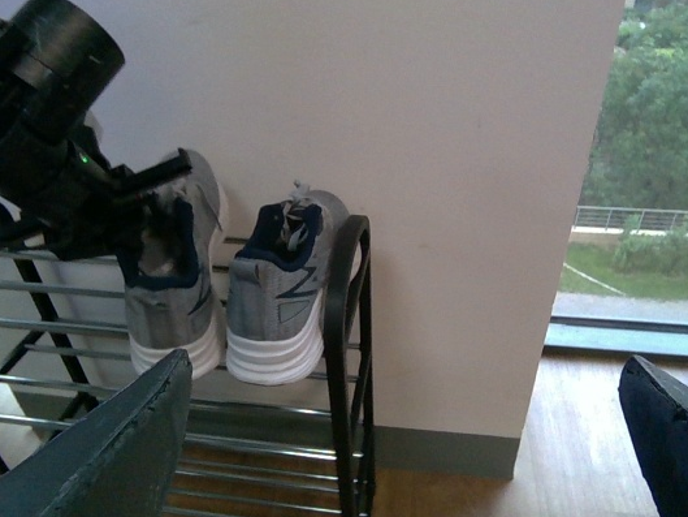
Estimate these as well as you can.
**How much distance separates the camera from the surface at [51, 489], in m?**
around 0.066 metres

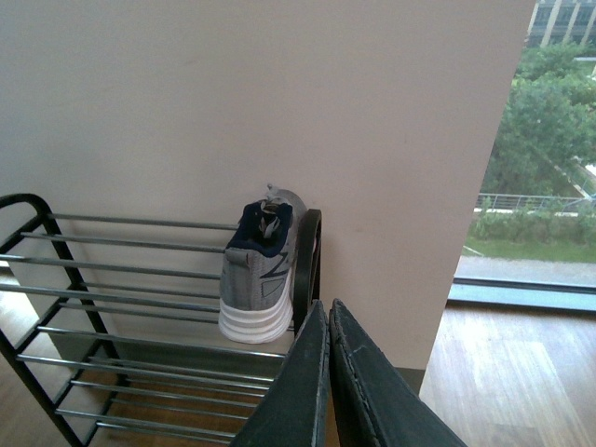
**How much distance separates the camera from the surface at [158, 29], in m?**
around 0.466 metres

